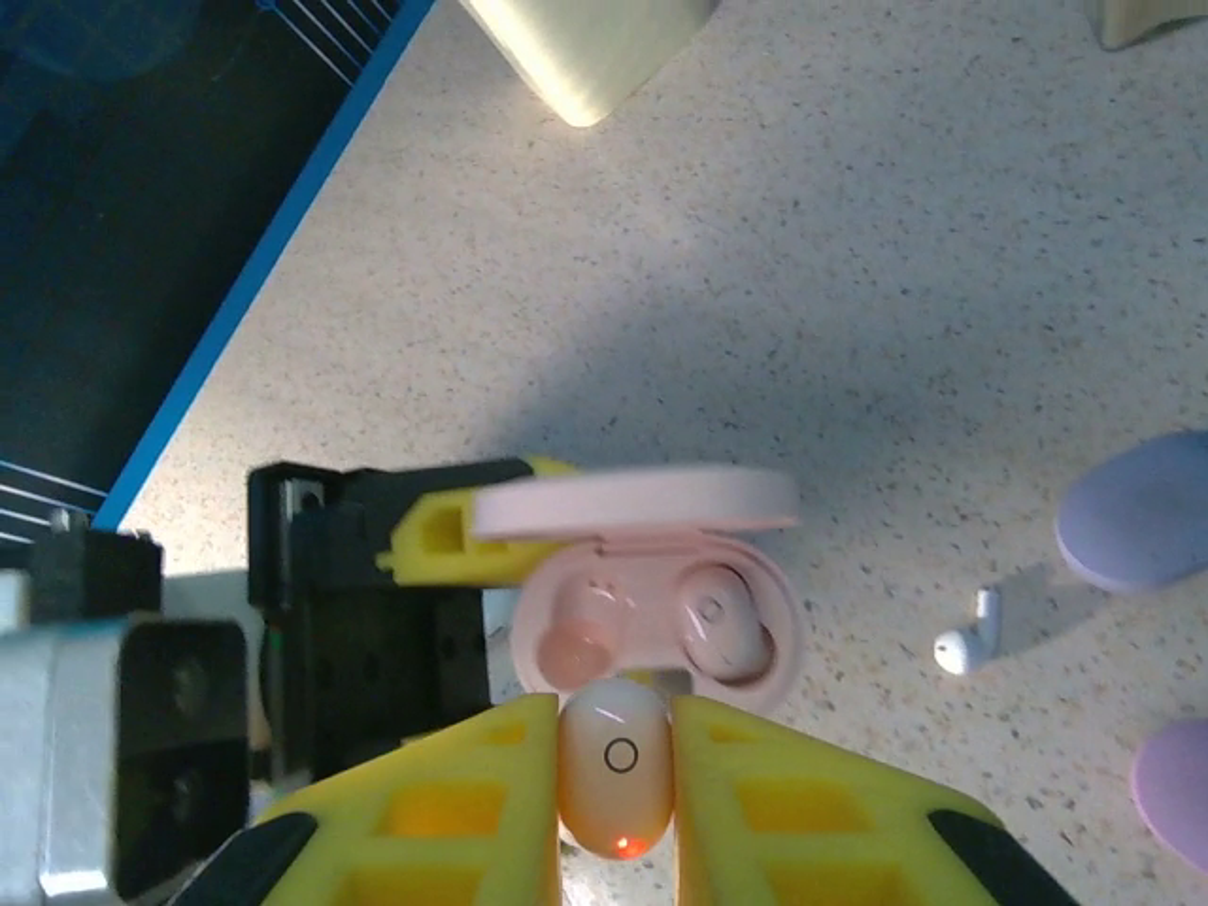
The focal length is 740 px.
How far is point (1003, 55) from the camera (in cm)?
34.1
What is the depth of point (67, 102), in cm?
53.4
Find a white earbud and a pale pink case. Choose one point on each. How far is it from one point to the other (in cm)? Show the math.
White earbud: at (963, 650), depth ≈ 25.0 cm
Pale pink case: at (597, 612), depth ≈ 15.0 cm
Difference in the image plane ≈ 12.8 cm
Depth difference = 25.0 − 15.0 = 10.0 cm
Total distance = √(difference in the image plane² + depth difference²) = √(12.8² + 10.0²) = 16.2 cm
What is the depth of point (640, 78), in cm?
45.8
